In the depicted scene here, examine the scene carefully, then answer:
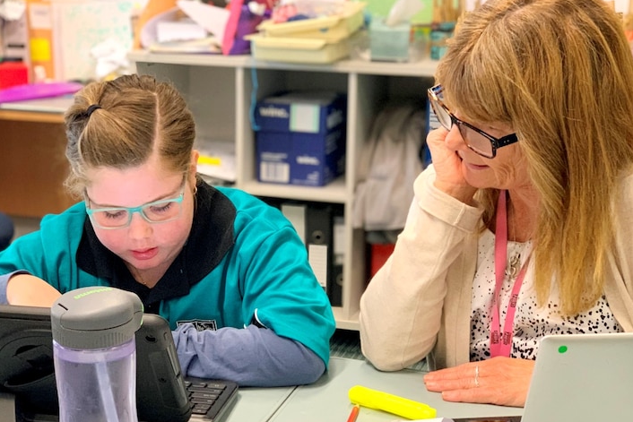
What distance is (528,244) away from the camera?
1413 mm

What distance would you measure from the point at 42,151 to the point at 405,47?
1745 millimetres

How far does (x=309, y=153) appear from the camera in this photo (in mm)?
2706

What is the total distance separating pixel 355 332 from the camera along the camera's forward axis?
2898 millimetres

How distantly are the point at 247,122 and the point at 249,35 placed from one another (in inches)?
10.7

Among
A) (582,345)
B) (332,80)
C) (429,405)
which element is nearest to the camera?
(582,345)

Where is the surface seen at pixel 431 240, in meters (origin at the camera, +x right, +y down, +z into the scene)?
(0.18, 0.05, 1.36)

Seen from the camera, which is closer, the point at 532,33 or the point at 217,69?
the point at 532,33

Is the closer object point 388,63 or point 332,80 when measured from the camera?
point 388,63

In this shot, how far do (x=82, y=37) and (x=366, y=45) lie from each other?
4.14ft

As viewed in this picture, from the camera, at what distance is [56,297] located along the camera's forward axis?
1.29 metres

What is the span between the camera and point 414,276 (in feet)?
4.51

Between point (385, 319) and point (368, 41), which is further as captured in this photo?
point (368, 41)

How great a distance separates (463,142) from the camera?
51.9 inches

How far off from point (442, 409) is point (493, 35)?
0.54 metres

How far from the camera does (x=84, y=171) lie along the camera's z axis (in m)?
1.31

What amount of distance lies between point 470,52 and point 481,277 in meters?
0.39

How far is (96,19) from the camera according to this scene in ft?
11.0

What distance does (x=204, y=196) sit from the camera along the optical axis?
4.74ft

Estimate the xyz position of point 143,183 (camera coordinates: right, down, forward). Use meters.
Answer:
(-0.26, -0.04, 1.29)

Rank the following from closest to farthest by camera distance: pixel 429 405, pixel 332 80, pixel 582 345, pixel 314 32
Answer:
1. pixel 582 345
2. pixel 429 405
3. pixel 314 32
4. pixel 332 80

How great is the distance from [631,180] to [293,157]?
1.53m

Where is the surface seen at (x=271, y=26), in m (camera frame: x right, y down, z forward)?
(-0.13, -0.54, 2.52)
